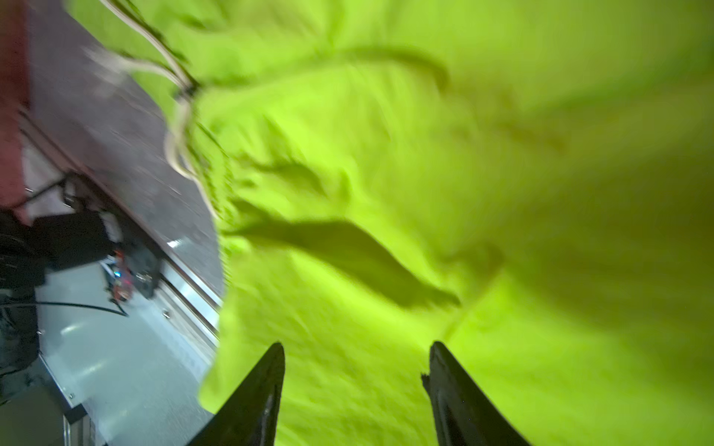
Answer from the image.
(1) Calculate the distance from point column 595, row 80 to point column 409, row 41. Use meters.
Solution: Going straight from point column 595, row 80 to point column 409, row 41 covers 0.085 m.
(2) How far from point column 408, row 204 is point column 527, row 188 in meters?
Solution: The estimated distance from point column 408, row 204 to point column 527, row 188 is 0.057 m.
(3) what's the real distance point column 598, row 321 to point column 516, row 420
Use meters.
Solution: In the real scene, point column 598, row 321 and point column 516, row 420 are separated by 0.073 m, point to point.
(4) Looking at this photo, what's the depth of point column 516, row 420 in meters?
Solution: By my estimate, point column 516, row 420 is 0.142 m from the camera.
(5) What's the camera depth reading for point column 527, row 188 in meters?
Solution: Looking through the camera, point column 527, row 188 is about 0.121 m away.
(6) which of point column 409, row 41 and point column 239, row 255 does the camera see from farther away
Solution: Out of point column 409, row 41 and point column 239, row 255, the one further from the camera is point column 239, row 255.
